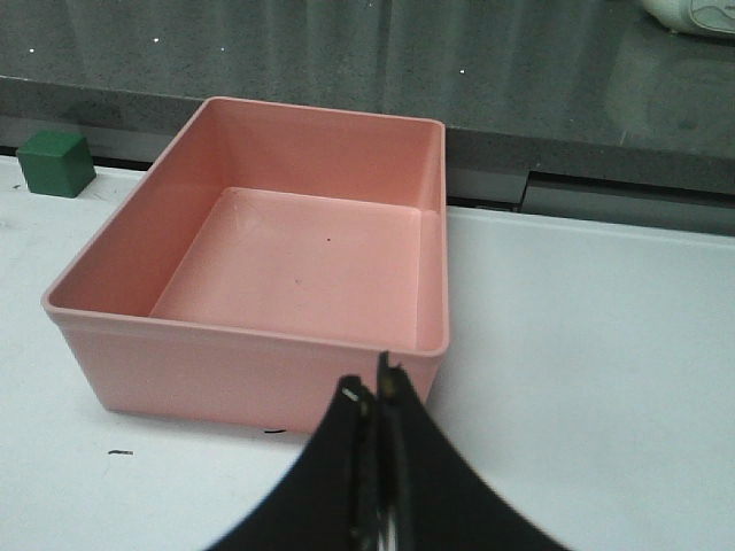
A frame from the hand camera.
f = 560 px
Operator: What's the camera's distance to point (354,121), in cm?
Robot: 56.8 cm or so.
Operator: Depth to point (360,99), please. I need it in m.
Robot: Around 0.623 m.
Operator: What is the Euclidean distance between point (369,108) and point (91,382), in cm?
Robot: That's roughly 38.4 cm.
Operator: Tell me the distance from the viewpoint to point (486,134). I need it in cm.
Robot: Looks like 58.4 cm.
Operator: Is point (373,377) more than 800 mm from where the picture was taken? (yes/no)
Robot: No
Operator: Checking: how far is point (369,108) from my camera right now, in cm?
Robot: Approximately 60.6 cm.
